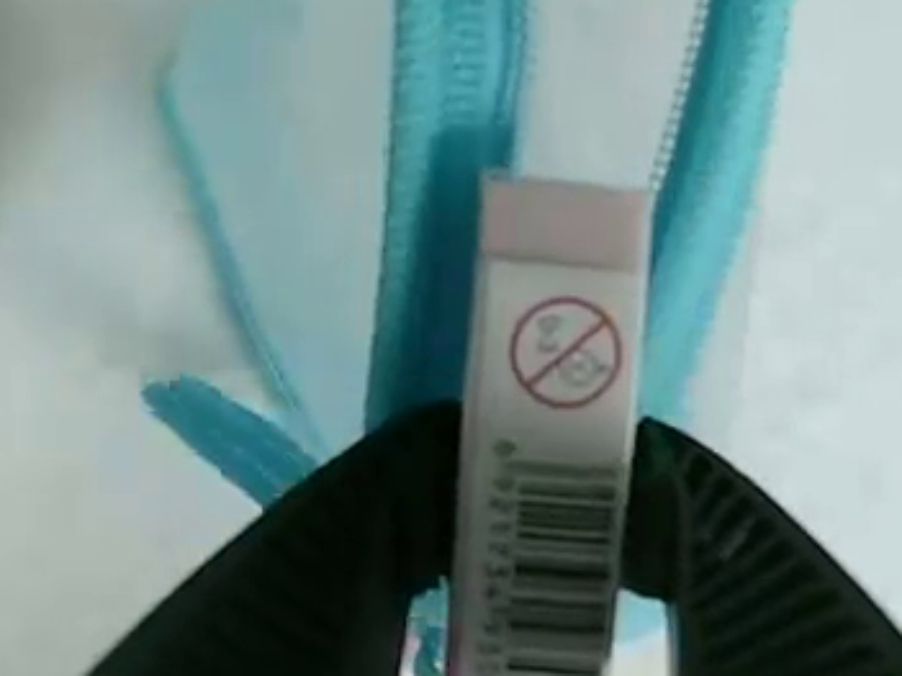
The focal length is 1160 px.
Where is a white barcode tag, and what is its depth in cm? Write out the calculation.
Position in the image: (546, 443)
Edge pixels: (462, 489), (623, 504)
Apparent size = sqrt((623 - 462)^2 + (504 - 489)^2) = 162 px
Real size ≈ 1.7 cm
Distance = focal length * real size / apparent size = 1160 * 1.7 / 162 = 12.2 cm
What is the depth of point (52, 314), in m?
0.247
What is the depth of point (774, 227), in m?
0.290
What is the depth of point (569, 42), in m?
0.272
